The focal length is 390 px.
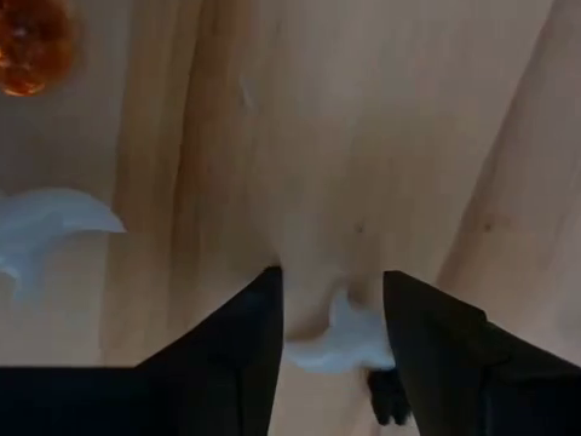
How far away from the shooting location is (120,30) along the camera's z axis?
0.270 ft

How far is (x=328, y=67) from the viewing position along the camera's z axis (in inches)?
3.56

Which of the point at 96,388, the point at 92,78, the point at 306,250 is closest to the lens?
the point at 96,388

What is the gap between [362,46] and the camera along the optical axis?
0.090 meters

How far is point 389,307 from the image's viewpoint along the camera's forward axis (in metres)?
0.101

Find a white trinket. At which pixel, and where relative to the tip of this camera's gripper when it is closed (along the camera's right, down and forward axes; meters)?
(333, 342), offset (-0.001, 0.018, 0.012)

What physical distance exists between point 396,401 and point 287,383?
37mm

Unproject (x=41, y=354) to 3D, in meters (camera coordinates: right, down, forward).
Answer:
(-0.067, 0.037, 0.108)

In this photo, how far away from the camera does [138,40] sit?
0.273 ft

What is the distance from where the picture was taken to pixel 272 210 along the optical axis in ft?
0.334

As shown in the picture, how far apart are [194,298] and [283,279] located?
0.025 metres

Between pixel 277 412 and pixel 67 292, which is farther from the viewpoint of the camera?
pixel 277 412

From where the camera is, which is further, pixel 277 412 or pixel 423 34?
pixel 277 412

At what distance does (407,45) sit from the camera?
0.298 feet

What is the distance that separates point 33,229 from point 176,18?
5.9 cm

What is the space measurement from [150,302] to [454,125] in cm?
9.3

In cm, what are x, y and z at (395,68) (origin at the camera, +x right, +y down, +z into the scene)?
(2.5, -3.6, 9.3)

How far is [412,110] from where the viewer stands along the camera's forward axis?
3.82 inches
